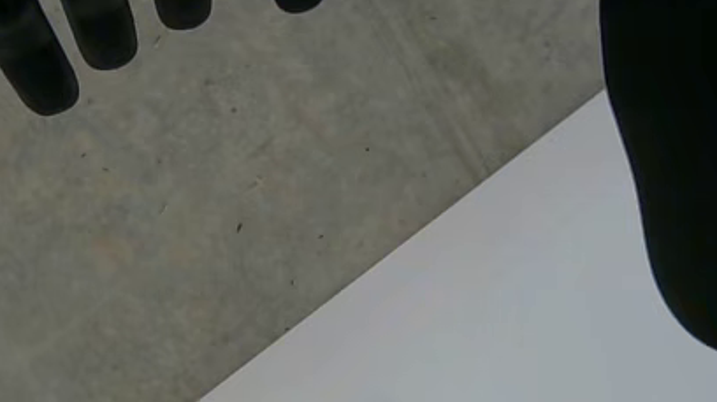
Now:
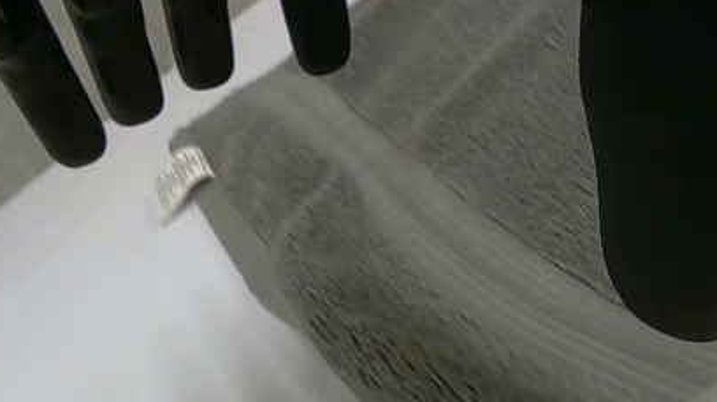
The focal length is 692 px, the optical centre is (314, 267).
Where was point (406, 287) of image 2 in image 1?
out of view
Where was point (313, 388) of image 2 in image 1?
out of view
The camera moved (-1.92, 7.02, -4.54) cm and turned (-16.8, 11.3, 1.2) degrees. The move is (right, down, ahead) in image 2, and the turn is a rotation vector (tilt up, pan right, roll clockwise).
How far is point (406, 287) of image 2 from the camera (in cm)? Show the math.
Same point in image 1: out of view, so can't triangulate
Depth by eye ≈ 27.4 cm
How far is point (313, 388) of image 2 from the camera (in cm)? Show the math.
Same point in image 1: out of view, so can't triangulate
Depth by eye ≈ 26.6 cm
